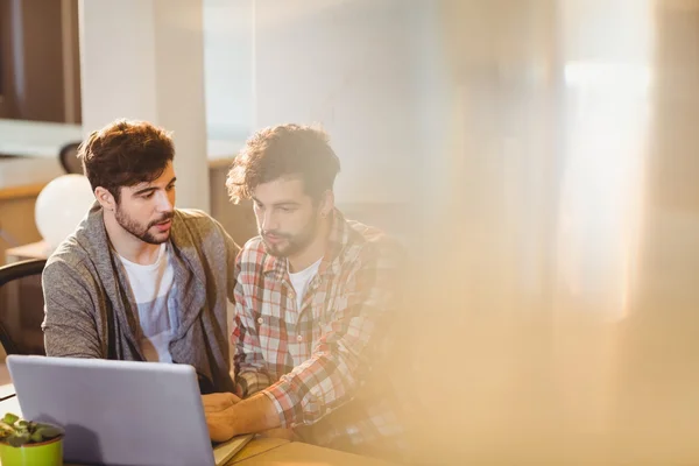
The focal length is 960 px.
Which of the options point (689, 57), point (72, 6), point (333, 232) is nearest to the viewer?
point (689, 57)

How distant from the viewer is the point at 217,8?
1896 mm

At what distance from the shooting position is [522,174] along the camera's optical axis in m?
1.67

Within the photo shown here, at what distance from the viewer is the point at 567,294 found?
1667 millimetres

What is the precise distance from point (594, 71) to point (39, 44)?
16.2 feet

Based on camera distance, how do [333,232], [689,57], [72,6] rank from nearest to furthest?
1. [689,57]
2. [333,232]
3. [72,6]

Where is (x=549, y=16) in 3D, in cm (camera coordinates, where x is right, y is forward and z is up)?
(34, 162, 36)

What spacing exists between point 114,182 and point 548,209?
0.83 m

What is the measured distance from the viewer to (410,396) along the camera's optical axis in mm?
1828

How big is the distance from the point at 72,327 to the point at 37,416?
0.22 meters

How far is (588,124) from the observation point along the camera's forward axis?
1.61m

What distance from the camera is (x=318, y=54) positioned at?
1.79 metres

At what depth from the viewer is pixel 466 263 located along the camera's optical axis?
1.74 meters

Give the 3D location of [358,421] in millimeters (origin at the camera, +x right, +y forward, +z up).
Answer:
(17, 1871, -367)

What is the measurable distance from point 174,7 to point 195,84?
0.18 meters

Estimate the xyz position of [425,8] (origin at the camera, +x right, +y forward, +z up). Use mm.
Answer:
(136, 1713, 401)

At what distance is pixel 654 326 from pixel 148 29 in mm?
1185

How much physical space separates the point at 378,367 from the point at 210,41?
72 centimetres

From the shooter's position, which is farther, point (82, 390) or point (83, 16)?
point (83, 16)

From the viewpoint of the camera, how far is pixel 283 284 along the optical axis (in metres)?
1.90

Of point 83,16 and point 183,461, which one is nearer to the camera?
point 183,461

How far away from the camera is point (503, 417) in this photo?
1.76m

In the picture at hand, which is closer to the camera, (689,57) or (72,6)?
(689,57)
